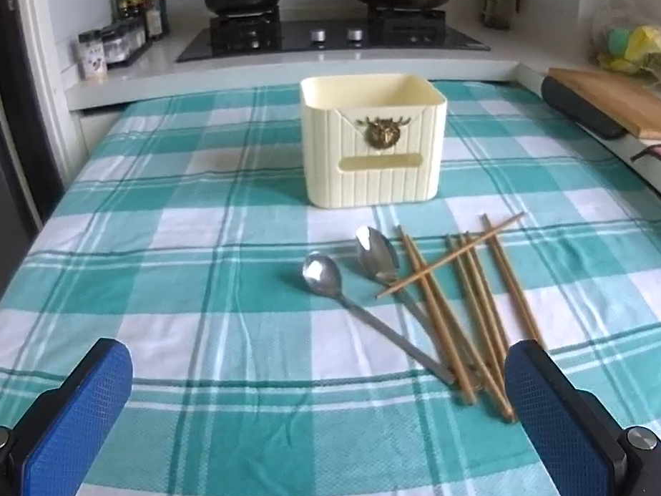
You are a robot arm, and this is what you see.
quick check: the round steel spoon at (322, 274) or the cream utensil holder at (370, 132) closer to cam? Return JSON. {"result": "round steel spoon"}
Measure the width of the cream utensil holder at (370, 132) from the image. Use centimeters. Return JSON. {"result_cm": 16.0}
